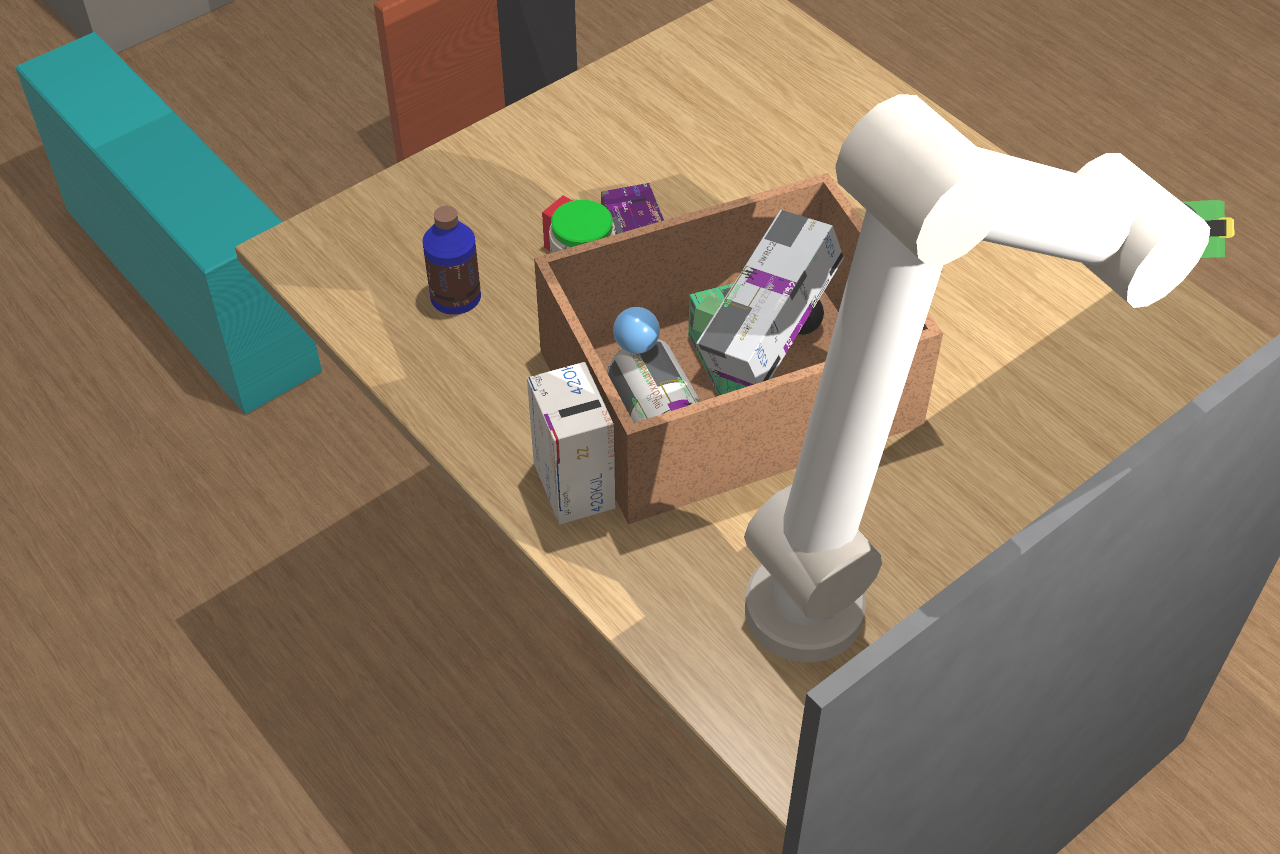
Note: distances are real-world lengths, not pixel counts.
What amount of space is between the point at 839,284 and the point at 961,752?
62.7 centimetres

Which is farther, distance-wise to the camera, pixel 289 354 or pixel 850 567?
pixel 289 354

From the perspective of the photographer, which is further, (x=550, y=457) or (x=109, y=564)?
(x=109, y=564)

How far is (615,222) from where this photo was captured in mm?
2271

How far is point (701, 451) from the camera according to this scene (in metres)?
1.93

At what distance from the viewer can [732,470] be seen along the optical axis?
1.99 meters

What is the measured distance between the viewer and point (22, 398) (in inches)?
129.86

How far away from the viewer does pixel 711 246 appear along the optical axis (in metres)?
2.12

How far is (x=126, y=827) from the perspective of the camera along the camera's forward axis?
271.8 cm

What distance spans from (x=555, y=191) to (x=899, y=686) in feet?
3.35

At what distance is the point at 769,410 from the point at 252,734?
4.344ft

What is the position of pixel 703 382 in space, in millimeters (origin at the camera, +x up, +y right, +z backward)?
(57, 81, -2123)

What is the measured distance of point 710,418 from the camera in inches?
74.52

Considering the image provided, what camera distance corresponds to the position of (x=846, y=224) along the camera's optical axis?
2088 millimetres

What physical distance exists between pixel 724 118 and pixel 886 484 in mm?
699

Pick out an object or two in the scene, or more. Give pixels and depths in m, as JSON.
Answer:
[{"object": "ball", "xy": [636, 330], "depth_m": 1.995}, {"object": "bottle", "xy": [451, 263], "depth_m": 2.128}]

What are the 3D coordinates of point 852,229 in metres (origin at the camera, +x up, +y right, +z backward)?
(0.246, 0.265, -2.075)

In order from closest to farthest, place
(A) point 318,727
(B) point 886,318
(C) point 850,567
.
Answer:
(B) point 886,318 → (C) point 850,567 → (A) point 318,727
